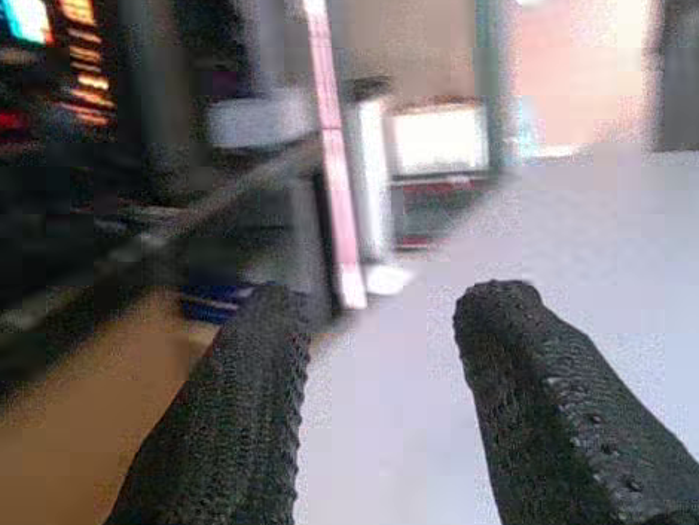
is the point at x=498, y=359 nearer to camera compared to the point at x=119, y=219
Answer: yes
the depth at the point at x=219, y=194?
Answer: The depth of the point at x=219, y=194 is 87.0cm.
Please tell me the depth of the point at x=668, y=494 as seen from the camera.
Answer: The camera sees the point at x=668, y=494 at a depth of 5.8cm.
I'd like the distance from the camera to the point at x=504, y=451.
Answer: The point at x=504, y=451 is at a depth of 8.1cm.
Report the depth value at the point at x=493, y=299.
Answer: The point at x=493, y=299 is at a depth of 8.8cm.
